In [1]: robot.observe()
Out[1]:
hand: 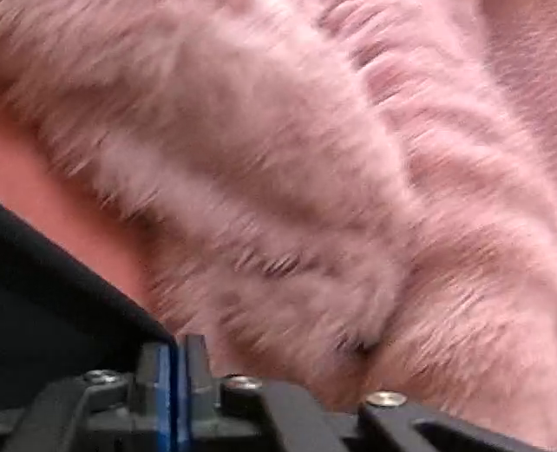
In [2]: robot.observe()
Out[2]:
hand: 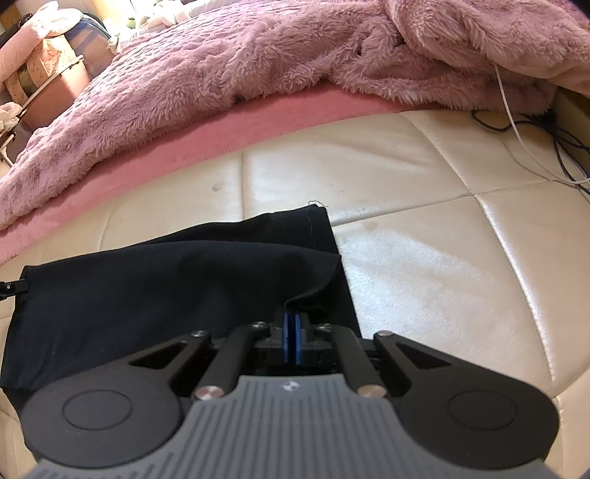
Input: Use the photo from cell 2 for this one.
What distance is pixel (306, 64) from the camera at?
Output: 297 millimeters
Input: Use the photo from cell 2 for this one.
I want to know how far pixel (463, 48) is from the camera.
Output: 171 millimeters
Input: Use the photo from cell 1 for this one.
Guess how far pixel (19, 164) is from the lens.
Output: 260 millimeters
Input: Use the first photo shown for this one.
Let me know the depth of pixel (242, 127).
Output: 273 millimeters
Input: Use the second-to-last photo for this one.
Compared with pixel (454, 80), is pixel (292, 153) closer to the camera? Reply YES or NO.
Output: YES
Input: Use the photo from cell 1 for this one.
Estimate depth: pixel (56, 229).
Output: 268 millimeters
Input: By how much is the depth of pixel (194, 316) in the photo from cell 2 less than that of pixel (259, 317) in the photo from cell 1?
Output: 135 millimeters
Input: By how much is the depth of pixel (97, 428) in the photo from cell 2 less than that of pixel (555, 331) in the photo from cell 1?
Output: 246 millimeters
